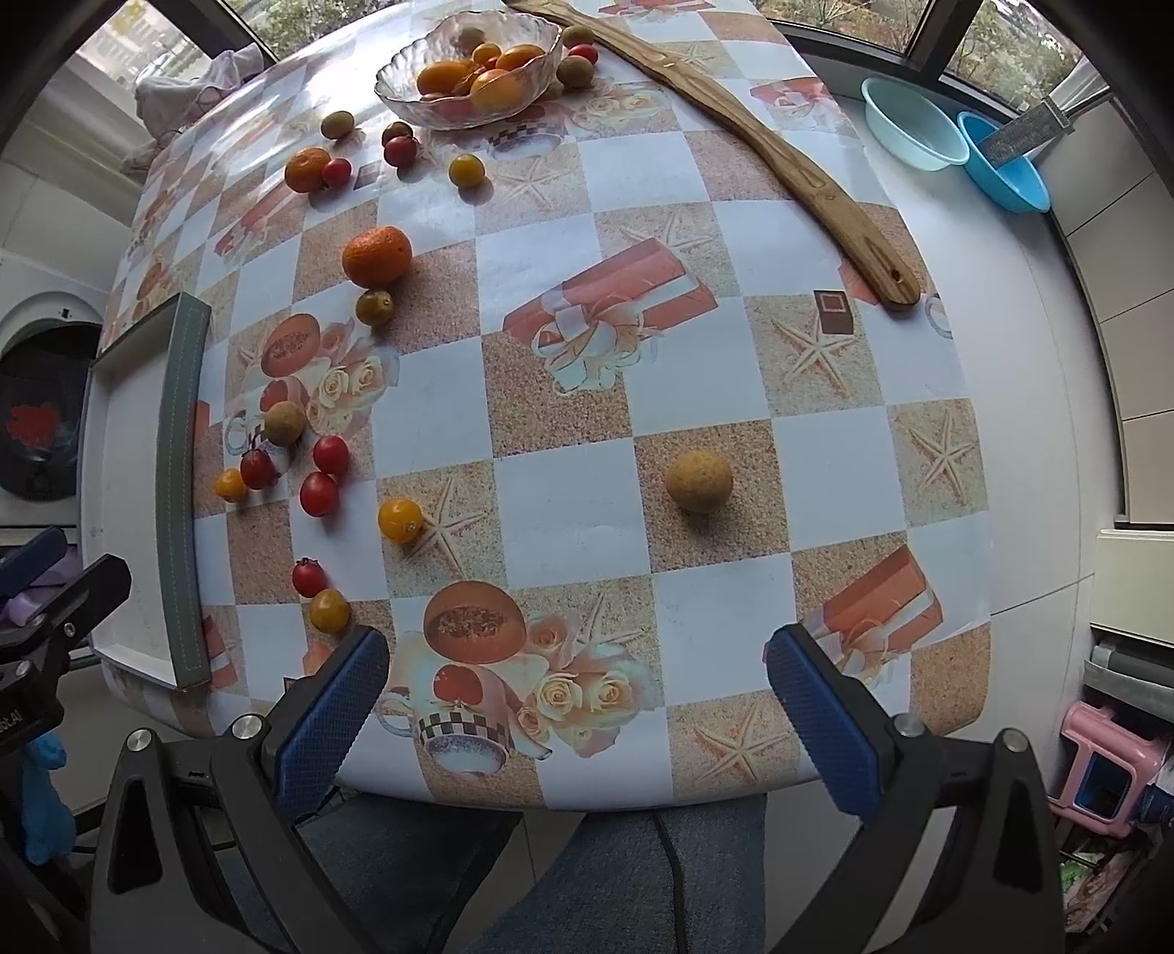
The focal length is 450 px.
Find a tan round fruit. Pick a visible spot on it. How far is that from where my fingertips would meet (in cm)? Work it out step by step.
Where the fingertips would meet: pixel (579, 625), depth: about 12.9 cm
Tan round fruit: pixel (698, 481), depth: about 17.5 cm
Ahead = object depth - fingertip depth = 17.5 - 12.9 = 4.6 cm
Right of the fingertips: about 4.7 cm
Down from the fingertips: about -4.4 cm
Straight-line distance = sqrt(ahead^2 + right^2 + down^2) = sqrt(4.6^2 + 4.7^2 + (-4.4)^2) = 7.9 cm
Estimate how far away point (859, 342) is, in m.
0.188
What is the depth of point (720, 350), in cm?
19.8
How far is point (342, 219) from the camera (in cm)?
22.9
